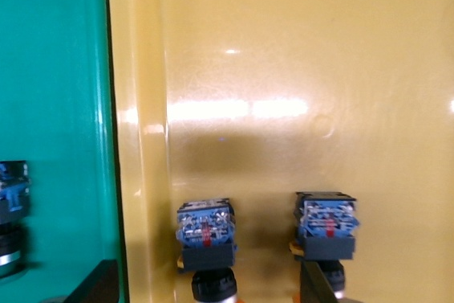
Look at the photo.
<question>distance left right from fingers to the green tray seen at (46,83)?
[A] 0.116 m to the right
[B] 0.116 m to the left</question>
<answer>B</answer>
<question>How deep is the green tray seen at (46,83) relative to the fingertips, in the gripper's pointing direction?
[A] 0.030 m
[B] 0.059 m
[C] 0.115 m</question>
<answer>B</answer>
